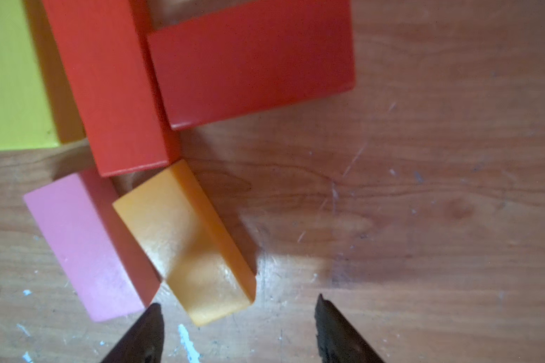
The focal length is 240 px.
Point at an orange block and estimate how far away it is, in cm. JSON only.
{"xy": [95, 5], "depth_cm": 7.9}
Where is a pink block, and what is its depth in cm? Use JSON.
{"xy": [104, 263], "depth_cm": 10.6}
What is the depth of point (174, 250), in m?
0.100
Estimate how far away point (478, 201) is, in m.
0.093
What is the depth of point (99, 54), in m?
0.083
